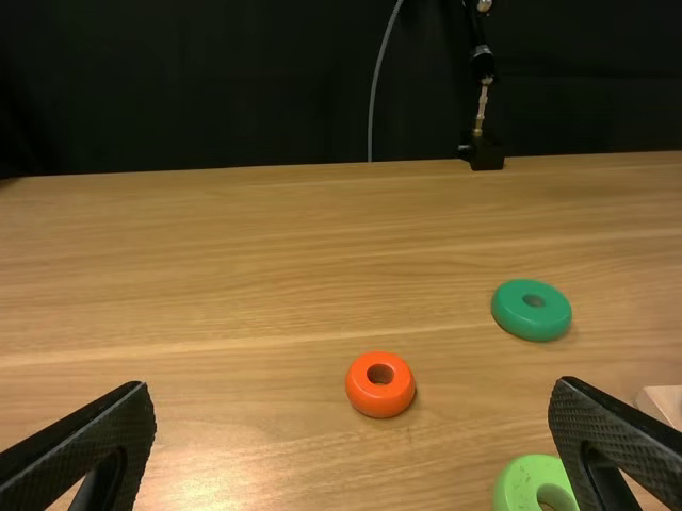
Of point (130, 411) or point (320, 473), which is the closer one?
point (130, 411)

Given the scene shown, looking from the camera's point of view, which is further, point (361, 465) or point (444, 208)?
point (444, 208)

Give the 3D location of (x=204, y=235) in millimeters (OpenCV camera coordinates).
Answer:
(-147, -18, 435)

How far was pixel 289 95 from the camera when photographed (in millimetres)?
647

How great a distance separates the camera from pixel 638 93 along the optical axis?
704 millimetres

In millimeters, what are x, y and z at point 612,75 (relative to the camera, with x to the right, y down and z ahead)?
(444, -297, 685)

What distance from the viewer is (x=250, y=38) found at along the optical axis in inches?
23.60

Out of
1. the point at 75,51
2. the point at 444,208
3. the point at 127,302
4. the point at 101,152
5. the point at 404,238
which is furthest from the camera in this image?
the point at 101,152

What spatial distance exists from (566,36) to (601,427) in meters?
0.759

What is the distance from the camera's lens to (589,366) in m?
0.288

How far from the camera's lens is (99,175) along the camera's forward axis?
565 mm

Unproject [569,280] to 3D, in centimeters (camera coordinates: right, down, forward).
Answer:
(20.2, 2.4, 37.3)

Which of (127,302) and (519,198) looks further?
(519,198)

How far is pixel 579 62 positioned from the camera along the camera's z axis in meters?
0.673

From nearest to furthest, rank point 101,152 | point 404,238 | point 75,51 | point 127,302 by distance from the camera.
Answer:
1. point 127,302
2. point 404,238
3. point 75,51
4. point 101,152

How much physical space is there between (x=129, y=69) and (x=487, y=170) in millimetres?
535

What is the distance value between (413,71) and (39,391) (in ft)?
2.004

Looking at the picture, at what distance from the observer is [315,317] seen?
0.331 m

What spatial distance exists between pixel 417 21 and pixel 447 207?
1.013 ft

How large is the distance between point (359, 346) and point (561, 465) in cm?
14.4

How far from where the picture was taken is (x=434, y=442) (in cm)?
24.0

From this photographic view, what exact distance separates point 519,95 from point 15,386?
0.750m

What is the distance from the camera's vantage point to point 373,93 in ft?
2.156
